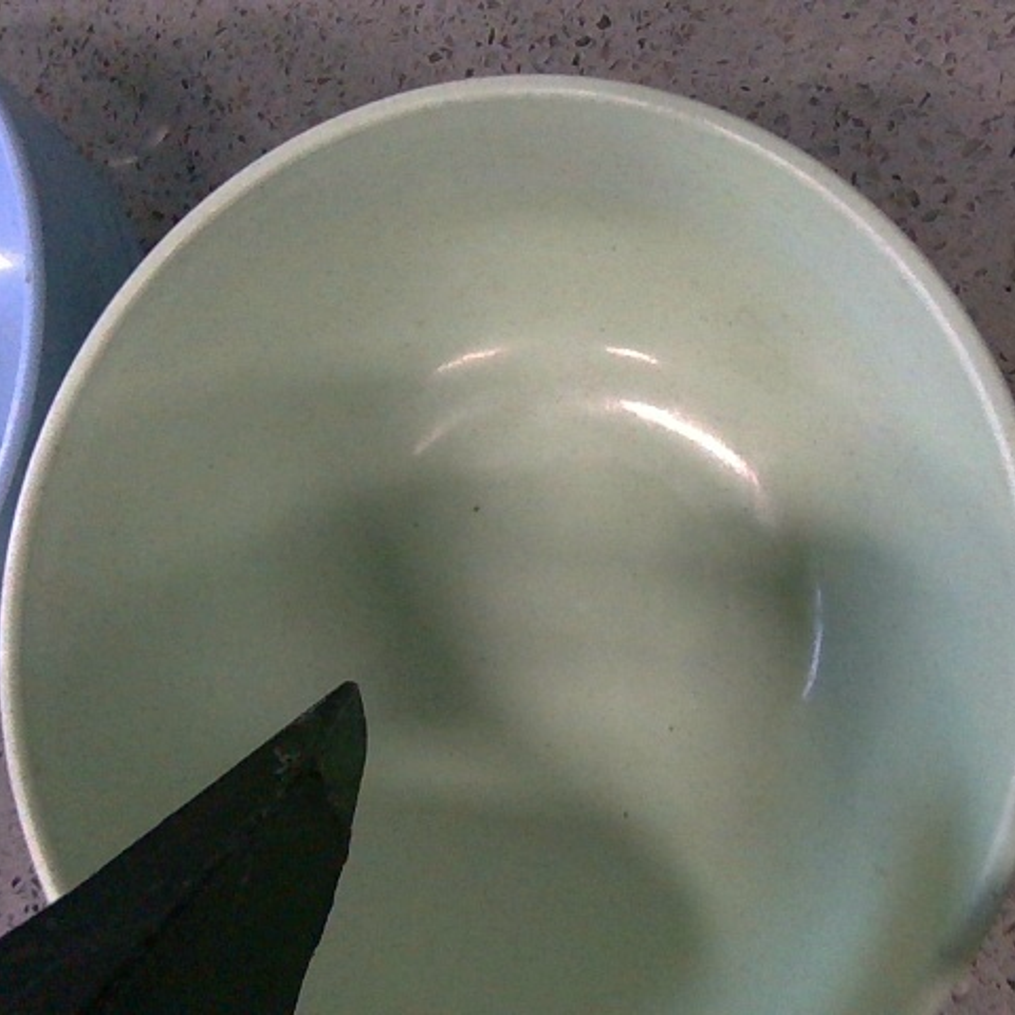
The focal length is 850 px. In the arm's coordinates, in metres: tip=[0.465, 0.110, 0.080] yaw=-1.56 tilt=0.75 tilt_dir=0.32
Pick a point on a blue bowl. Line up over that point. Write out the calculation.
Blue bowl: pixel (41, 248)
Going straight down, the gripper lands at: (742, 696)
Gap right in the picture ≈ -0.093 m
Gap up in the picture ≈ 0.064 m
Picture right, in the arm's axes = (cos(yaw), sin(yaw)) = (cos(-1.56), sin(-1.56)) = (0.011, -1.000)
Picture up, in the arm's axes = (-sin(yaw), cos(yaw)) = (1.000, 0.011)
Move = gap right · picture right + gap up · picture up = -0.093 · (0.011, -1.000) + 0.064 · (1.000, 0.011) = (0.063, 0.094) m
Goal = tip + move = (0.465, 0.110) + (0.063, 0.094) = (0.528, 0.204) m
Distance to move = √(0.063² + 0.094²) = 0.113 m
Lined up before moving (within 0.02 m)? 0.113 ≥ 0.02, so no
